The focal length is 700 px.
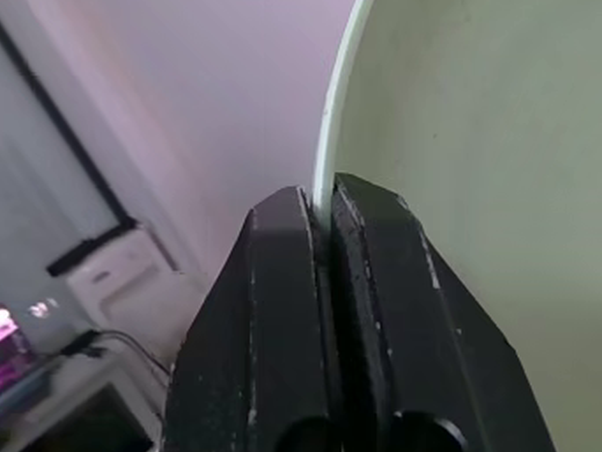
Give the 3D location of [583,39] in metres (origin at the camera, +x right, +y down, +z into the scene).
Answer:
(0.053, -0.035, 0.131)

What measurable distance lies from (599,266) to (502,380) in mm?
74

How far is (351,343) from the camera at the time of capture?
0.073 metres

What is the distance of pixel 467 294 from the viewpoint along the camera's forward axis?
7.3 centimetres

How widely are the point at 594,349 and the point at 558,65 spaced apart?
52mm

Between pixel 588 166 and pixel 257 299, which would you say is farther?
pixel 588 166

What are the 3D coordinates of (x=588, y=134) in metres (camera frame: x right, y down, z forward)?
(0.053, -0.017, 0.132)

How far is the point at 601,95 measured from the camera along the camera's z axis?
0.133 metres

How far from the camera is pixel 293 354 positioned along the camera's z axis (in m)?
0.065

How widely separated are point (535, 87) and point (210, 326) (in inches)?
3.38

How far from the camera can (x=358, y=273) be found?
7.5 cm

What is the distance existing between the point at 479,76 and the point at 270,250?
0.067 metres

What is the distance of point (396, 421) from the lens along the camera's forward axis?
0.063m

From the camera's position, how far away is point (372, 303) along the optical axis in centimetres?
7.2

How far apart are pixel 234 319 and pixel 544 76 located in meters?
0.086

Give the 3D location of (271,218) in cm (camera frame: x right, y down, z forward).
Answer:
(-0.3, -0.1, 8.1)

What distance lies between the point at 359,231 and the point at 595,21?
8.1cm

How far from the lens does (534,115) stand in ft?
0.423

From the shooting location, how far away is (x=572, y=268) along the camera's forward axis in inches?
5.13
